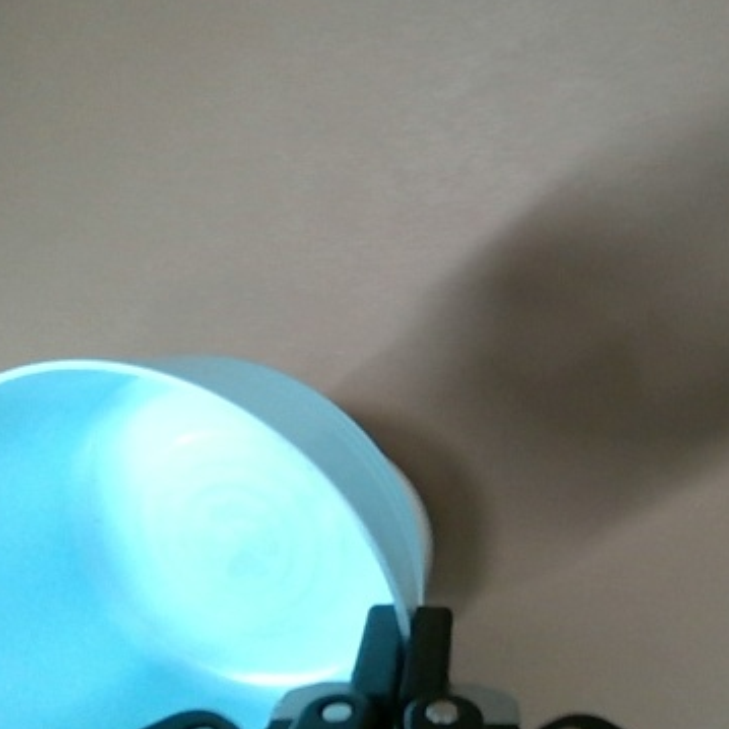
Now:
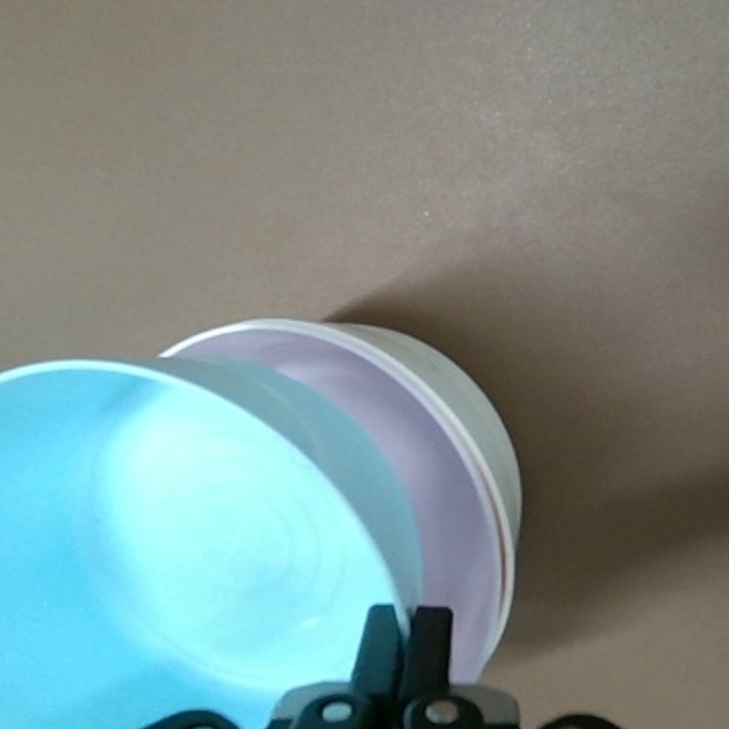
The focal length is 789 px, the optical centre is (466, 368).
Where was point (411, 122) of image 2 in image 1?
[318, 296]
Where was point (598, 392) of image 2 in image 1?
[464, 460]
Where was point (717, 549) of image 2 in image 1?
[555, 551]
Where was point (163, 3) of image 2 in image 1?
[138, 224]
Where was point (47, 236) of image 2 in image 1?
hidden
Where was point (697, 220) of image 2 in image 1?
[506, 348]
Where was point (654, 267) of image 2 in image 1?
[486, 378]
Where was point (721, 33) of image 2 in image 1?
[501, 236]
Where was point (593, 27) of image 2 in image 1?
[424, 234]
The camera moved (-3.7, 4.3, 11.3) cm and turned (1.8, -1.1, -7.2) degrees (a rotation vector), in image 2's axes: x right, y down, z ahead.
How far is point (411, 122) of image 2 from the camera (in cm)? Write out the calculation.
Match in image 1: (318, 296)
Lens distortion: small
Without the rotation = (318, 296) rotated by (-1.8, 1.1, 7.2) degrees = (343, 304)
Parallax in y = 304 - 122 = 182 px
Pixels from centre = 304 - 368 = -64 px
Depth = (focal length * move down - pixels from centre * move ahead) / parallax = (789 * 4.3 - (-64) * 11.3) / 182 = (3392.7 - (-723.2)) / 182 = 4115.9 / 182 = 22.6 cm
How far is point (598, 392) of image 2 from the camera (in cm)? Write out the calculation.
Match in image 1: (464, 460)
Lens distortion: small
Without the rotation = (464, 460) rotated by (-1.8, 1.1, 7.2) degrees = (466, 485)
Parallax in x = 466 - 598 = -132 px
Pixels from centre = 466 - 466 = 0 px
Depth = (focal length * move right - pixels from centre * move ahead) / parallax = (789 * (-3.7) - 0 * 11.3) / (-132) = (-2919.3 - 0) / (-132) = -2919.3 / (-132) = 22.1 cm
